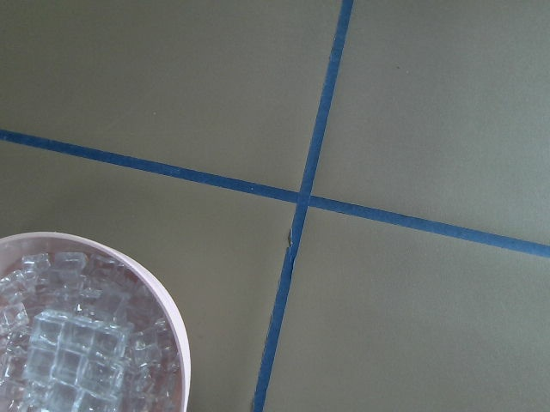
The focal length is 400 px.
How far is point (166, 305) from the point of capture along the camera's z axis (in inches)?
10.47

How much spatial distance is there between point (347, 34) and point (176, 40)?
0.523 feet

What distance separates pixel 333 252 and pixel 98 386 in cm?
21.5

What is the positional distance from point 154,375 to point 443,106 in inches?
13.04

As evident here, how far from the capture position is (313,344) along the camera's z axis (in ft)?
1.14

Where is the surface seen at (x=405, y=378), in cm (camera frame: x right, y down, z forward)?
(11.1, 15.0, 34.2)

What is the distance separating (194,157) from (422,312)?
245 mm

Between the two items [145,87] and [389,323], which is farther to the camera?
[145,87]

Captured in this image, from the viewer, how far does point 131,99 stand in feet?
1.22

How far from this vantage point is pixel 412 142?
0.35 m

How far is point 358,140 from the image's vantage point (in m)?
0.36

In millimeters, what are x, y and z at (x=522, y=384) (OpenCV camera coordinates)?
(210, 154, 336)

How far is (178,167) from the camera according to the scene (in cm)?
36.6

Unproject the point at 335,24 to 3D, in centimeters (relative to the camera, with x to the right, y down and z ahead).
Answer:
(5.5, -16.6, 36.5)

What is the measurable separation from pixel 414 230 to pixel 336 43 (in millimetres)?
184

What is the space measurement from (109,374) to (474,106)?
0.38m

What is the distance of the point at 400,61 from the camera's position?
1.179ft

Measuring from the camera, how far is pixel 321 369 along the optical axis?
34.7cm

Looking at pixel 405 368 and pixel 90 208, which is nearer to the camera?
pixel 405 368

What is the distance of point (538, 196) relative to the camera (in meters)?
0.34

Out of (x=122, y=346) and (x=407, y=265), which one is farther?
(x=407, y=265)
